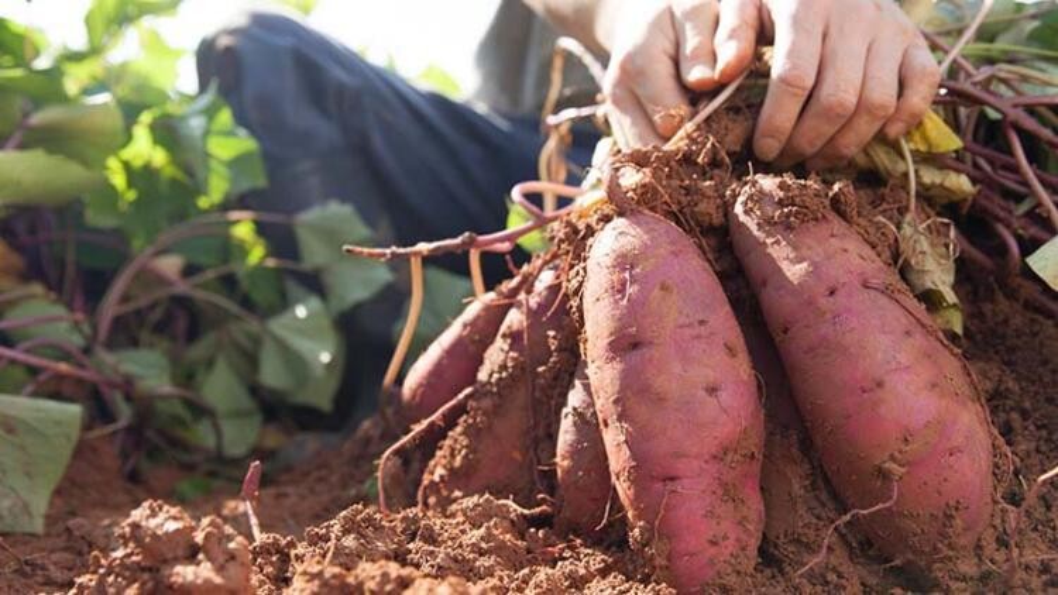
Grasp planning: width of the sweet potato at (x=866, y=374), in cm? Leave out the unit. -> 6.8
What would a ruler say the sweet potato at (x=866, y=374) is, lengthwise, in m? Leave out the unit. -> 0.181
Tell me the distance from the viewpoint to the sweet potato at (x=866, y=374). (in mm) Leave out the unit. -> 762
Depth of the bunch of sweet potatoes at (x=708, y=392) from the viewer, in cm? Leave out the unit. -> 75.8
